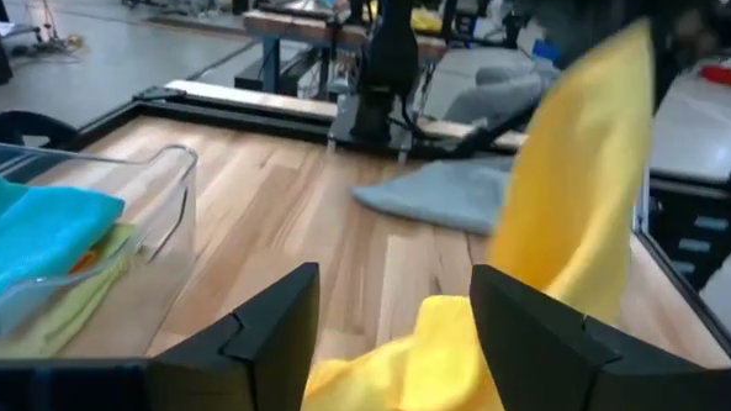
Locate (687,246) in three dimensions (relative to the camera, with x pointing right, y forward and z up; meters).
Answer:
(0.510, 0.623, -0.064)

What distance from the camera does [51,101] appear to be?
260.7 centimetres

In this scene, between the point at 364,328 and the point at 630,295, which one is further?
the point at 630,295

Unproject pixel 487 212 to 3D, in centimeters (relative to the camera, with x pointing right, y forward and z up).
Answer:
(14.7, 48.2, -0.9)

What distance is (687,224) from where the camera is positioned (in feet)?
1.99

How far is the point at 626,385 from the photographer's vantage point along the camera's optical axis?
0.169 feet

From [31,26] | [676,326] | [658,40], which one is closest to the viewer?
[658,40]

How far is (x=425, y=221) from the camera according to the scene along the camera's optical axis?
0.48m

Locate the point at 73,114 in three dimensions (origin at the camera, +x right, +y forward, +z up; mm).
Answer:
(-1830, 2492, 571)

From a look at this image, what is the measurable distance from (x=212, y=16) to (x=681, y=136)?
16.709ft

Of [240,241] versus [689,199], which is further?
[689,199]

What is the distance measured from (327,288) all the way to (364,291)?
0.112ft

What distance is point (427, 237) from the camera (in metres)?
0.45

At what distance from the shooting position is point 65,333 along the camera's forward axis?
27.9cm

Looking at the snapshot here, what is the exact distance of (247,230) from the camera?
42.5 centimetres

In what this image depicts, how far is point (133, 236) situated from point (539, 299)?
1.224 feet

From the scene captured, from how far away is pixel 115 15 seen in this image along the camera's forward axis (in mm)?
4825

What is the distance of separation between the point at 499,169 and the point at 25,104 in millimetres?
3121

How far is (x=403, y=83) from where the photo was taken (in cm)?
57.1

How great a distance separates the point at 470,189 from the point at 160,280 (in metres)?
0.37

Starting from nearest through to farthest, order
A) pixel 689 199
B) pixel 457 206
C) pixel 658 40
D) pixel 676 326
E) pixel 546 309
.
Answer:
pixel 546 309
pixel 658 40
pixel 676 326
pixel 457 206
pixel 689 199

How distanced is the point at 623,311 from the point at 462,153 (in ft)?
0.99

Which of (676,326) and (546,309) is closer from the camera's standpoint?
(546,309)
